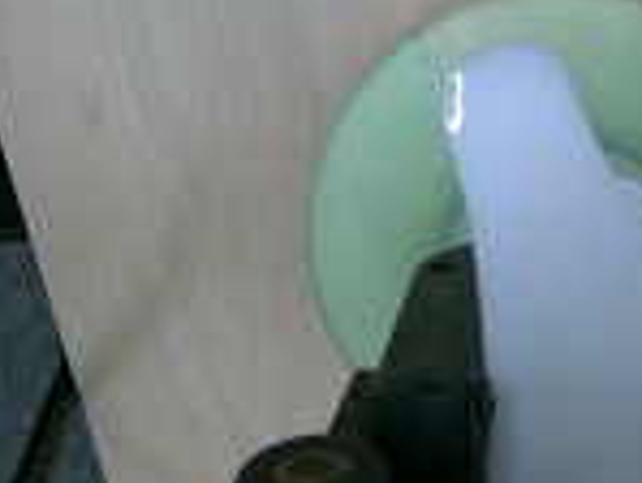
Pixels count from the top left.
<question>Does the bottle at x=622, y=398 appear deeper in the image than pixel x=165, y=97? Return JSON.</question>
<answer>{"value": false}</answer>
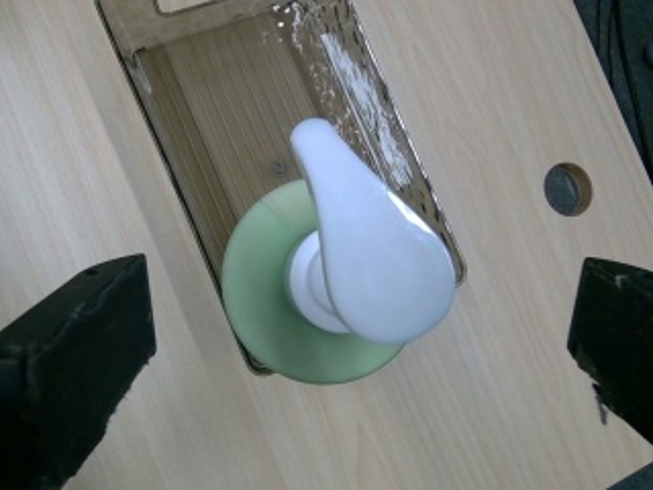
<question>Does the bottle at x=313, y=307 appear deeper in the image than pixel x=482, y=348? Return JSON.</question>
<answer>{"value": false}</answer>
